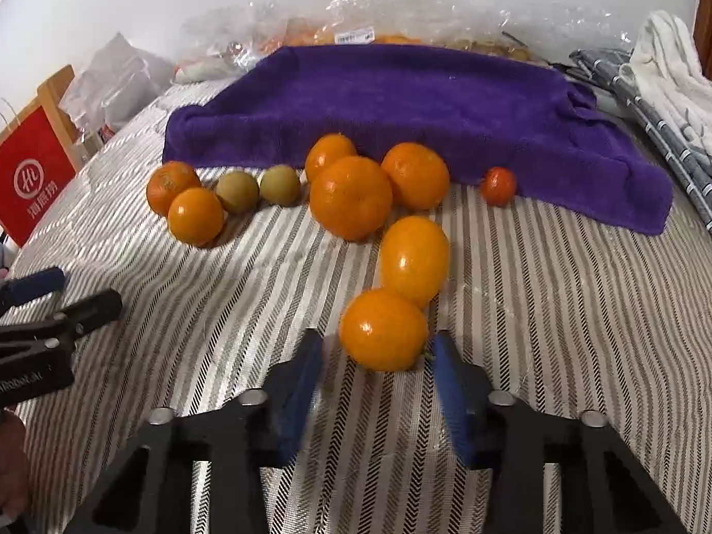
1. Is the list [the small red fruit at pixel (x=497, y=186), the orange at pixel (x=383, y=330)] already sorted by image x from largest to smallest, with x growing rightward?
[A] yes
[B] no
A
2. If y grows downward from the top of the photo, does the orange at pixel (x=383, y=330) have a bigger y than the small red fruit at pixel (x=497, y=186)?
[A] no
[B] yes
B
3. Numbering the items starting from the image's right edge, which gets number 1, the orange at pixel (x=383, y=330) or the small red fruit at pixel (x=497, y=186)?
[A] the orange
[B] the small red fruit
B
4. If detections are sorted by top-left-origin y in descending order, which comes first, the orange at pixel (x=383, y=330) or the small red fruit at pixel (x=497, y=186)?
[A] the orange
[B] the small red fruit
A
